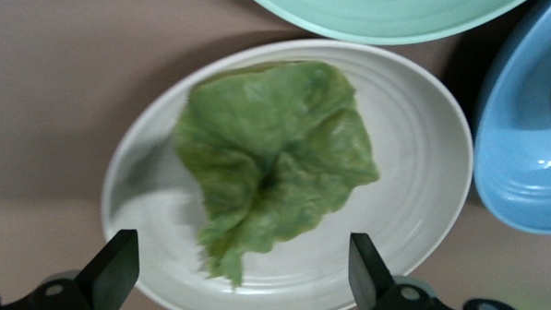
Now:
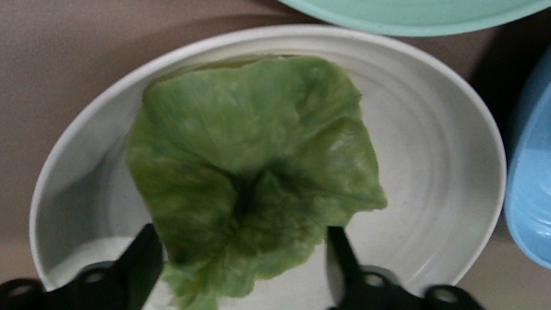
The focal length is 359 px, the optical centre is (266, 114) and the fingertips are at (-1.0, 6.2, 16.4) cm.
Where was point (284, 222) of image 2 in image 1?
[297, 195]
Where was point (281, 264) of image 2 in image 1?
[295, 229]
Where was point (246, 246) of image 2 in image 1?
[267, 213]
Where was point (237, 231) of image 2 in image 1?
[259, 201]
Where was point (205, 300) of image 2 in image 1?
[234, 254]
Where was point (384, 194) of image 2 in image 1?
[377, 168]
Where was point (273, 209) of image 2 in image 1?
[288, 184]
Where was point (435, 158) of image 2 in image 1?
[417, 139]
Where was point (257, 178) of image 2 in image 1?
[275, 158]
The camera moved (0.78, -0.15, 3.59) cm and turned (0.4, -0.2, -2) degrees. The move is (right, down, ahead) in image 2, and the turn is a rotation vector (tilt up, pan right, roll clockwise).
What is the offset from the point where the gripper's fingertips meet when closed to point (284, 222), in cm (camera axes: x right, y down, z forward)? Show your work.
Same point in image 1: (297, 195)
Lens distortion: small
Corrected for the turn = (297, 195) rotated by (-0.4, 0.2, 2) degrees = (295, 199)
Parallax in y = 199 - 222 = -23 px
Pixels from centre = 199 - 114 = 85 px
Depth = (focal length * move down - pixels from centre * move ahead) / parallax = (359 * (-0.15) - 85 * 3.59) / (-23) = (-53.85 - 305.15) / (-23) = -359 / (-23) = 15.6 cm
Right of the camera = (x - centre x) * depth / focal length = (284 - 266) * 15.6 / 359 = 0.8 cm
Down from the camera = (y - centre y) * depth / focal length = (222 - 114) * 15.6 / 359 = 4.7 cm
Offset = (right, down, depth) - fingertips = (0.8, 4.7, 15.6) - (-1.0, 6.2, 16.4) = (1.8, -1.5, -0.8) cm
If I closed now, would that point be between the fingertips? maybe
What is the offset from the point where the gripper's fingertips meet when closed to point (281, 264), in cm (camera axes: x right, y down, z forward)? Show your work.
Same point in image 1: (295, 229)
Lens distortion: small
Corrected for the turn = (295, 229) rotated by (-0.4, 0.2, 2) degrees = (292, 233)
Parallax in y = 233 - 264 = -31 px
Pixels from centre = 233 - 114 = 119 px
Depth = (focal length * move down - pixels from centre * move ahead) / parallax = (359 * (-0.15) - 119 * 3.59) / (-31) = (-53.85 - 427.21) / (-31) = -481.06 / (-31) = 15.5 cm
Right of the camera = (x - centre x) * depth / focal length = (281 - 266) * 15.5 / 359 = 0.6 cm
Down from the camera = (y - centre y) * depth / focal length = (264 - 114) * 15.5 / 359 = 6.5 cm
Offset = (right, down, depth) - fingertips = (0.6, 6.5, 15.5) - (-1.0, 6.2, 16.4) = (1.6, 0.3, -0.9) cm
If I closed now, would that point be between the fingertips? yes
